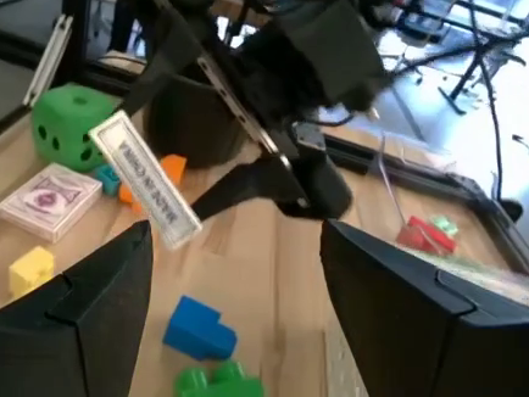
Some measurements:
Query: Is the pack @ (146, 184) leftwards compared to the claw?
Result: Yes.
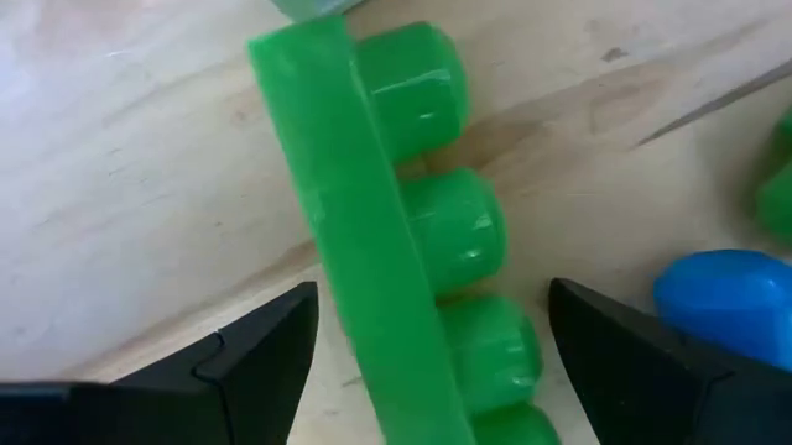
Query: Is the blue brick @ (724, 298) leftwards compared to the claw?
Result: No.
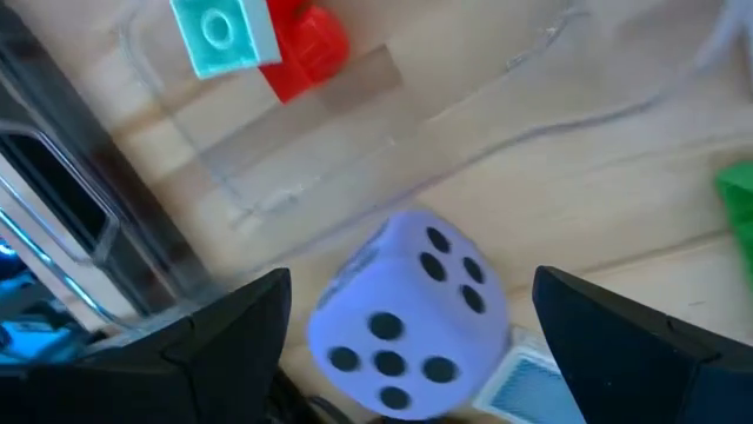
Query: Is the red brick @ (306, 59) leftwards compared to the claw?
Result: Yes.
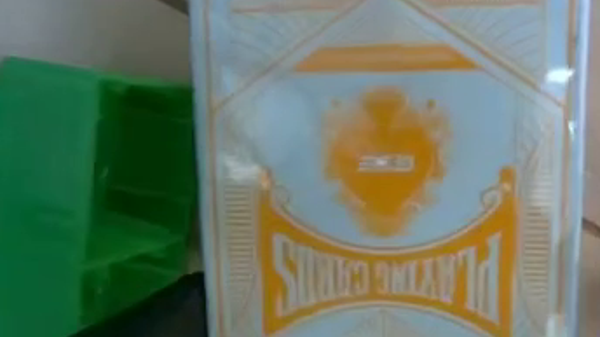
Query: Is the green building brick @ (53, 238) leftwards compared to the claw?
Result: Yes.
